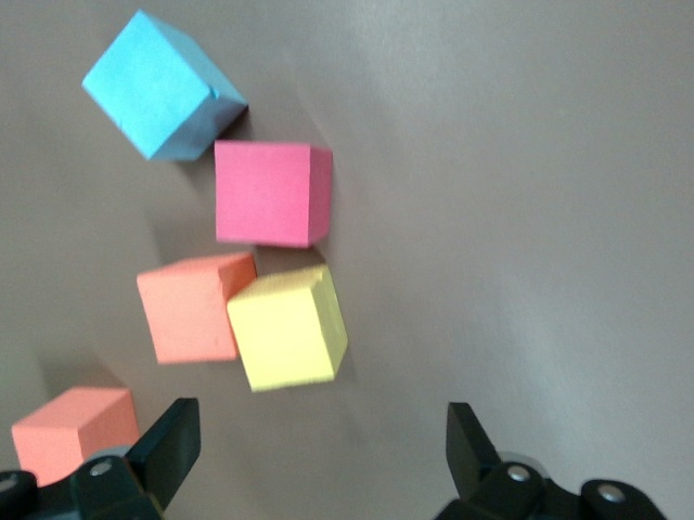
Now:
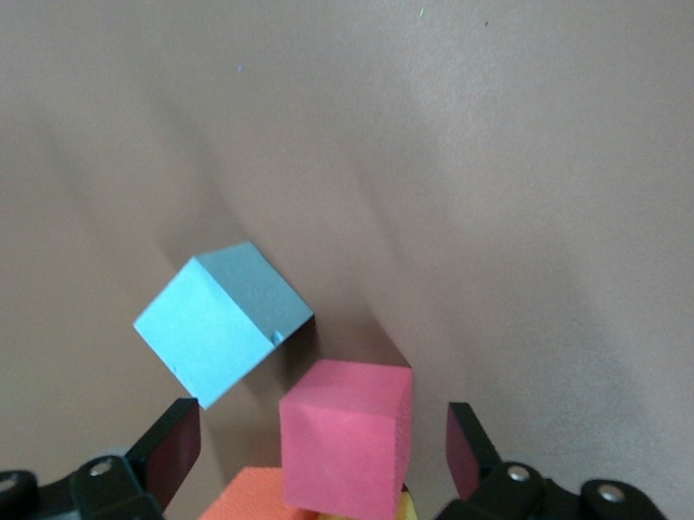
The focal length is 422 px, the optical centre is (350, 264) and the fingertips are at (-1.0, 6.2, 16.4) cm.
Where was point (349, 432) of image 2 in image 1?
[273, 162]
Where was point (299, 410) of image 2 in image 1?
[232, 148]
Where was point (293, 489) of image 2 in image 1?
[224, 220]
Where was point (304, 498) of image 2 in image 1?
[234, 228]
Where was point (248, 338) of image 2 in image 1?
[188, 86]
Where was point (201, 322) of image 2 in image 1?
[145, 74]
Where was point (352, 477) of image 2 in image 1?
[275, 201]
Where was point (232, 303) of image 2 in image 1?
[174, 54]
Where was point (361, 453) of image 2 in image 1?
[282, 179]
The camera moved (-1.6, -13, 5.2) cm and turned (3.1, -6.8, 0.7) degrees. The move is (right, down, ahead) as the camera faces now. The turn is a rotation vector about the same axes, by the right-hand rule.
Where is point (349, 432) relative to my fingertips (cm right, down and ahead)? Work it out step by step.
Match in image 1: (273, 162)
Lens distortion: small
With the camera's turn undone = (273, 162) rotated by (-3.1, 6.8, -0.7) degrees = (323, 188)
Disparity in y = 188 - 432 = -244 px
Pixels from centre = 188 - 264 = -76 px
Depth = (focal length * move down - pixels from centre * move ahead) / disparity = (422 * (-13) - (-76) * 5.2) / (-244) = (-5486 - (-395.2)) / (-244) = -5090.8 / (-244) = 20.9 cm
Right of the camera = (x - centre x) * depth / focal length = (349 - 350) * 20.9 / 422 = 0.0 cm
Down from the camera = (y - centre y) * depth / focal length = (432 - 264) * 20.9 / 422 = 8.3 cm
Offset = (right, down, depth) - fingertips = (0.0, 8.3, 20.9) - (-1.0, 6.2, 16.4) = (1.0, 2.1, 4.5) cm
Is that point where the fingertips would close? no
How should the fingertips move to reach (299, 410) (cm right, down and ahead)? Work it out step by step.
Match in image 1: (232, 148)
Lens distortion: small
With the camera's turn undone = (232, 148) rotated by (-3.1, 6.8, -0.7) degrees = (284, 176)
Disparity in y = 176 - 410 = -234 px
Pixels from centre = 176 - 264 = -88 px
Depth = (focal length * move down - pixels from centre * move ahead) / disparity = (422 * (-13) - (-88) * 5.2) / (-234) = (-5486 - (-457.6)) / (-234) = -5028.4 / (-234) = 21.5 cm
Right of the camera = (x - centre x) * depth / focal length = (299 - 350) * 21.5 / 422 = -2.6 cm
Down from the camera = (y - centre y) * depth / focal length = (410 - 264) * 21.5 / 422 = 7.4 cm
Offset = (right, down, depth) - fingertips = (-2.6, 7.4, 21.5) - (-1.0, 6.2, 16.4) = (-1.6, 1.2, 5.1) cm
Is that point where the fingertips would close? no
